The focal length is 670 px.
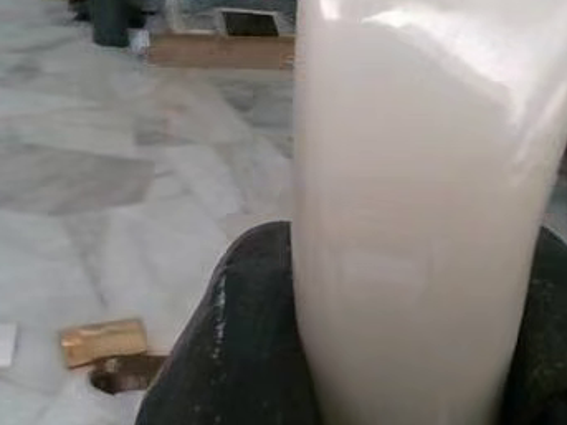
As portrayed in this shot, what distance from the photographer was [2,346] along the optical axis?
3.616 feet

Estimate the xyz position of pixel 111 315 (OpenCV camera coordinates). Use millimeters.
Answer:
(-305, 183, 1197)

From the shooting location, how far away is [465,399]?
6.2 cm

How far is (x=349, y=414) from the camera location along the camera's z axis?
64mm

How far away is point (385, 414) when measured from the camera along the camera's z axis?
0.063 metres

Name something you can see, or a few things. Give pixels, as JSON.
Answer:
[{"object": "dustpan handle", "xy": [437, 184]}]

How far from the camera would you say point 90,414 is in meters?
1.001

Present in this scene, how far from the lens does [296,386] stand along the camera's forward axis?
57mm

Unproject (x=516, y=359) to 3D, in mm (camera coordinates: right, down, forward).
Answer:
(21, 13, 60)

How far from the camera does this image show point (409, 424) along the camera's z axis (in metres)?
0.063

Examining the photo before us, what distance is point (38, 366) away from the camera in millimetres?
1073
